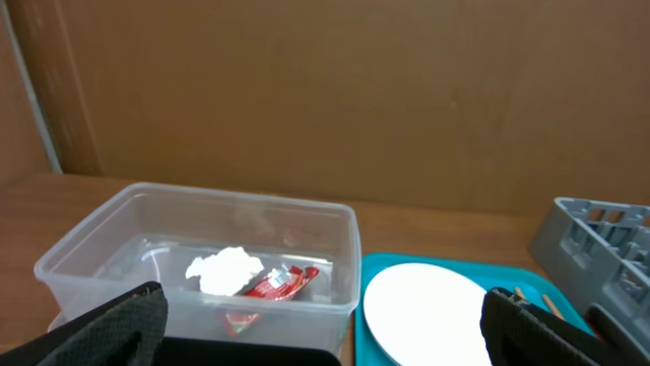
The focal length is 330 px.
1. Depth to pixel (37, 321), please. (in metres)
0.370 metres.
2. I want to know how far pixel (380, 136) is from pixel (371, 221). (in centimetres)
16.1 centimetres.
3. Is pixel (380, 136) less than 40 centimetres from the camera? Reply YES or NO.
NO.
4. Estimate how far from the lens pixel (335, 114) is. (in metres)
0.611 metres.
